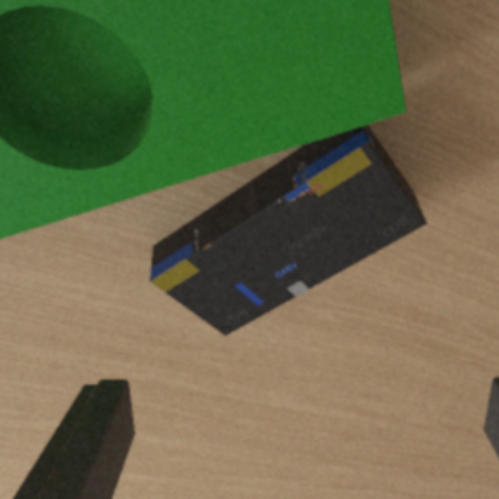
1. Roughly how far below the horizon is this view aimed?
48 degrees.
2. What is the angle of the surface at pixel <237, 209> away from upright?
0 degrees.
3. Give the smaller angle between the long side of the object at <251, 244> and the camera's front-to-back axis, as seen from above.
56 degrees.
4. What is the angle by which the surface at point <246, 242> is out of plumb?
90 degrees.
